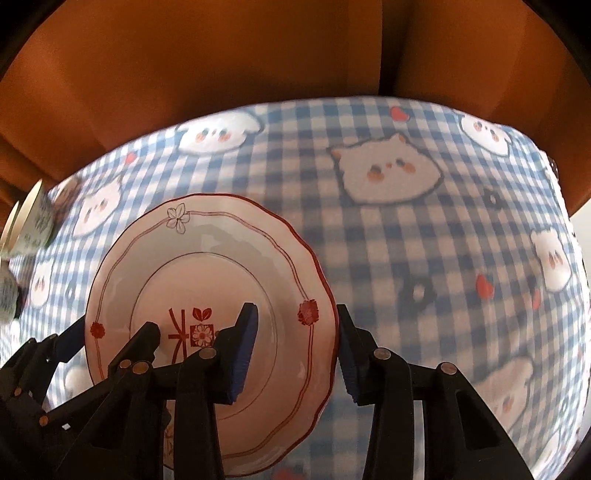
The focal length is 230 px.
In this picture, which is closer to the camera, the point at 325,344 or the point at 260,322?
the point at 325,344

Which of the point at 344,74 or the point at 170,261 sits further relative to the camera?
the point at 344,74

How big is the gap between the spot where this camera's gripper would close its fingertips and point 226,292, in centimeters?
4.5

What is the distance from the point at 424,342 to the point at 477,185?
167mm

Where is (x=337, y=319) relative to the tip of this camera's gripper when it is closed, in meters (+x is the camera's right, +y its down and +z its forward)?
(0.019, -0.006, -0.029)

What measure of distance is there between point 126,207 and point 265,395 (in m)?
0.226

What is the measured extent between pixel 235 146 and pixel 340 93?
135 millimetres

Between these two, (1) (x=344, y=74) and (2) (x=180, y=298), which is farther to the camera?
(1) (x=344, y=74)

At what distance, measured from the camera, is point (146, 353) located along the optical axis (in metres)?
0.106

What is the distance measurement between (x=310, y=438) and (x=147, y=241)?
17.1 centimetres

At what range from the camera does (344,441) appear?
10.2 cm

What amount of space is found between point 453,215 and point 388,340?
11.9 cm

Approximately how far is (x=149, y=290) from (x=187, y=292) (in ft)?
0.115

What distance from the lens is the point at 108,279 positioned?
127 millimetres

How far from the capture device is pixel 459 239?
14.7cm

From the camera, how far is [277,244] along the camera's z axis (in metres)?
0.121

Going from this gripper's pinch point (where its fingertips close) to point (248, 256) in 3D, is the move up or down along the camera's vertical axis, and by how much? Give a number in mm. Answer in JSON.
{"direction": "up", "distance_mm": 34}

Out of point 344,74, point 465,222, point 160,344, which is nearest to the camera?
point 160,344

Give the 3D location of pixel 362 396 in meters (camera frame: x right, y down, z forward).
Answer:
(0.023, 0.049, 0.064)

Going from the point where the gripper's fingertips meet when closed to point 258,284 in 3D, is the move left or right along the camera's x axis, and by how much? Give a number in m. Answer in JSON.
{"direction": "left", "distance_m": 0.022}

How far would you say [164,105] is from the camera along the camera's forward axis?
208 millimetres

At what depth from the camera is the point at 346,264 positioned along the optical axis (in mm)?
149

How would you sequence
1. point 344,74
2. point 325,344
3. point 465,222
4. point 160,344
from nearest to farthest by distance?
point 325,344 < point 160,344 < point 465,222 < point 344,74

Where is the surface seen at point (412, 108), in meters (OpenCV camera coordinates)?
(0.135, -0.165, 0.194)

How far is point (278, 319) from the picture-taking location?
4.75 inches

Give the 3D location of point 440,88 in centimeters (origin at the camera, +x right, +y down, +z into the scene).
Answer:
(18.1, -20.4, 18.1)

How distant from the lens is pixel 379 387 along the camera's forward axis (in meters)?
0.064
